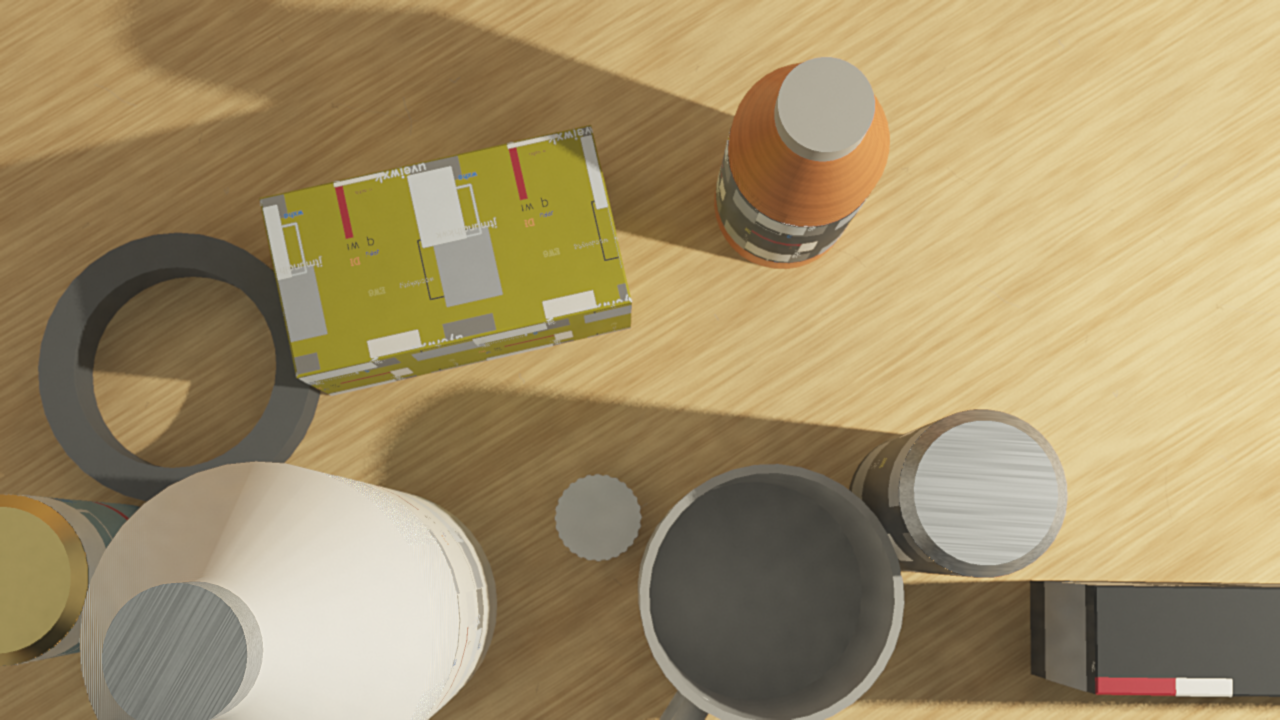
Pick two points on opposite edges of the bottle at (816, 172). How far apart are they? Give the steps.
Actual size ~ 5.1 cm
Endpoints: (733, 119), (863, 203)
Apparent size = sqrt((863 - 733)**2 + (203 - 119)**2) = 155 px
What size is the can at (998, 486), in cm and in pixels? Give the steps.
Actual size ~ 6.3 cm
Endpoints: (886, 532), (1059, 462)
Apparent size = sqrt((1059 - 886)**2 + (532 - 462)**2) = 187 px
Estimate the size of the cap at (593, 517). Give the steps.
Actual size ~ 3.1 cm
Endpoints: (556, 522), (639, 512)
Apparent size = sqrt((639 - 556)**2 + (522 - 512)**2) = 84 px
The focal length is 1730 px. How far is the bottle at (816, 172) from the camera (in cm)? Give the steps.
Distance from the camera = focal length * actual size / apparent size = 1730 * 5.1 / 155 = 56.9 cm
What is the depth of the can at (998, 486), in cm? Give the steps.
Distance from the camera = focal length * actual size / apparent size = 1730 * 6.3 / 187 = 58.3 cm
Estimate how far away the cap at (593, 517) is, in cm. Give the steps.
Distance from the camera = focal length * actual size / apparent size = 1730 * 3.1 / 84 = 63.8 cm
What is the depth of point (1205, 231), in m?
0.685
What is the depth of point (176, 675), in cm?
35.7
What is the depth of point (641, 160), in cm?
68.6
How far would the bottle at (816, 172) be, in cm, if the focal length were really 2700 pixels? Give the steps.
Distance from the camera = focal length * actual size / apparent size = 2700 * 5.1 / 155 = 88.8 cm
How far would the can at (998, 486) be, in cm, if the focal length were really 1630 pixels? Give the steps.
Distance from the camera = focal length * actual size / apparent size = 1630 * 6.3 / 187 = 54.9 cm
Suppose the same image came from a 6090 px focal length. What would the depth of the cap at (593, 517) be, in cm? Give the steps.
Distance from the camera = focal length * actual size / apparent size = 6090 * 3.1 / 84 = 224.8 cm
